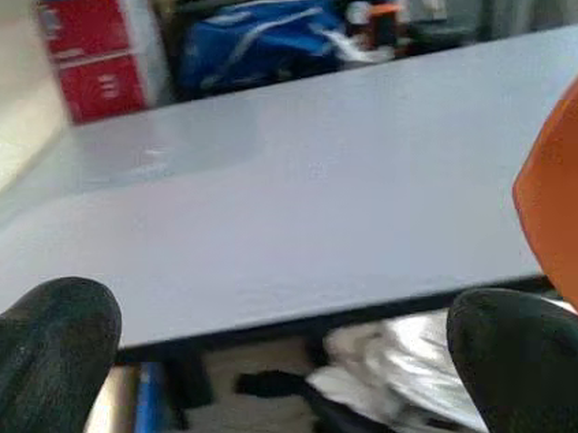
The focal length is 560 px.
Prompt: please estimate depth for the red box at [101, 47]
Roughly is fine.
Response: The camera is 94 cm from the red box at [101, 47].

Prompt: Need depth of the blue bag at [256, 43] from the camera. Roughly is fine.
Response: Around 99 cm.

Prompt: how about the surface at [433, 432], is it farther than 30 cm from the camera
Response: Yes

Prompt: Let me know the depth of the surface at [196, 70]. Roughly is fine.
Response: Roughly 105 cm.

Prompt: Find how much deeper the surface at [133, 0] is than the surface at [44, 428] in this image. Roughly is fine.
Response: I'd say 92 cm.

